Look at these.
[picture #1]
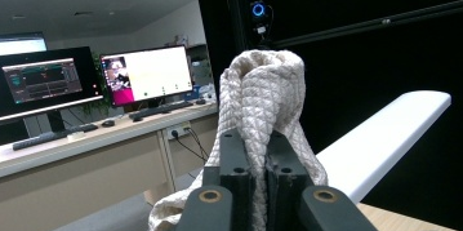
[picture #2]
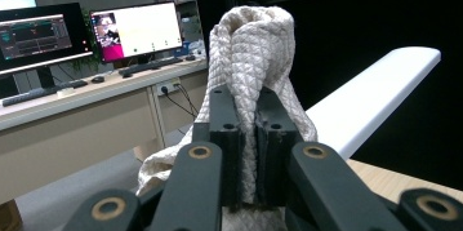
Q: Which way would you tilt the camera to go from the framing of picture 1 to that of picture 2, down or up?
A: down
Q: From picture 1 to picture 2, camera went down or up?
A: down
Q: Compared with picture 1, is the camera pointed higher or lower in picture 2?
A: lower
